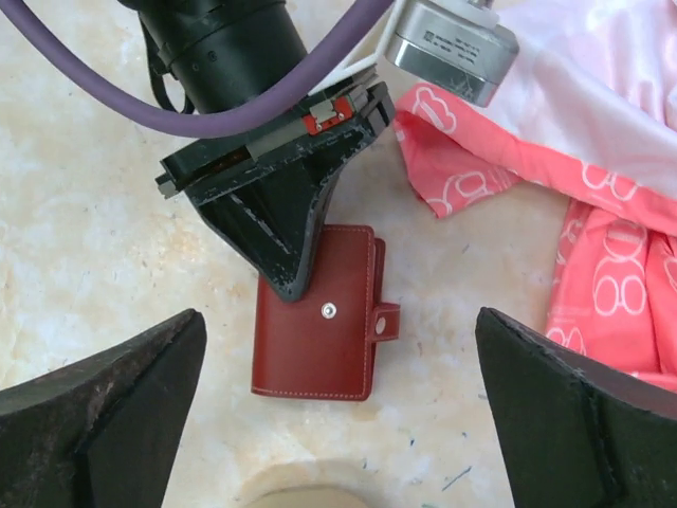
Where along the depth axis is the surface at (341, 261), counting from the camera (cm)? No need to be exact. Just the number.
27
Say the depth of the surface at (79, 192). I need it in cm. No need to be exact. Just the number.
30
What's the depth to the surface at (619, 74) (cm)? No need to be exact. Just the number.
28
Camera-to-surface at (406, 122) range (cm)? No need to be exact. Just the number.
29
